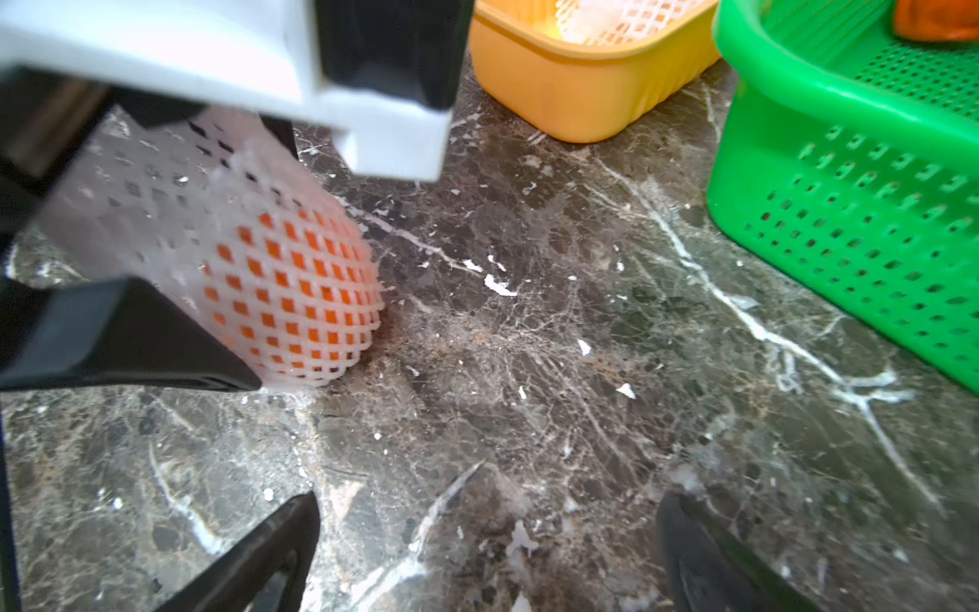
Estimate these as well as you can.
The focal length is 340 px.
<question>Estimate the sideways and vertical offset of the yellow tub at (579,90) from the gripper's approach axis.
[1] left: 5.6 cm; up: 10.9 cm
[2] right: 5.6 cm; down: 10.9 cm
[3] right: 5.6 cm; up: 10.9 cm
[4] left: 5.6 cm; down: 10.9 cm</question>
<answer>[3]</answer>
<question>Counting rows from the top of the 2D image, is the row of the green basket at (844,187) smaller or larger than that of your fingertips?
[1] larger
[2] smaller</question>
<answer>[2]</answer>
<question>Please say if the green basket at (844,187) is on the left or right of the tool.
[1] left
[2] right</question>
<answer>[2]</answer>
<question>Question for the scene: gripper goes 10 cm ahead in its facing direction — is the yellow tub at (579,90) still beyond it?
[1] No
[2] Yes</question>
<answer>[2]</answer>
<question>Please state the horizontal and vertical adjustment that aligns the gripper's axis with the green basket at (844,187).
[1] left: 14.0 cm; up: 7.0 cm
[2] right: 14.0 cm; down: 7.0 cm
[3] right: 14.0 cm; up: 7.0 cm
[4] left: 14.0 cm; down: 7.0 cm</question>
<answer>[3]</answer>
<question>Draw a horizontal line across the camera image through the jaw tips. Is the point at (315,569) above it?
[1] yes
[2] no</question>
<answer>[2]</answer>
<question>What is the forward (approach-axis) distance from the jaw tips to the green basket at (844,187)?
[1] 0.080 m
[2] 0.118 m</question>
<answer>[1]</answer>
